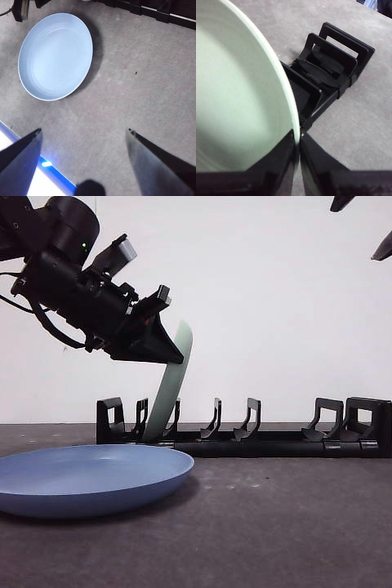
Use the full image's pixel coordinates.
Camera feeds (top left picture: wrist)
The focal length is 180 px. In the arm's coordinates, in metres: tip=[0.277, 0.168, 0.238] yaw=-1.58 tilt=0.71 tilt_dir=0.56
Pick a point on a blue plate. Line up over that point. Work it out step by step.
Blue plate: at (55, 55)
Going straight down, the gripper lands at: (137, 136)
Error right in the image ≈ -0.180 m
Error up in the image ≈ 0.184 m
Image right, in the arm's axes = (cos(yaw), sin(yaw)) = (cos(-1.58), sin(-1.58)) = (-0.009, -1.000)
Image up, in the arm's axes = (-sin(yaw), cos(yaw)) = (1.000, -0.009)
Move = error right × image right + error up × image up = -0.180 × (-0.009, -1.000) + 0.184 × (1.000, -0.009) = (0.186, 0.178) m
New position = tip + move = (0.277, 0.168) + (0.186, 0.178) = (0.463, 0.346) m
Distance to move = √(0.186² + 0.178²) = 0.257 m
Lined up before the move (within 0.02 m)? 0.257 ≥ 0.02, so no
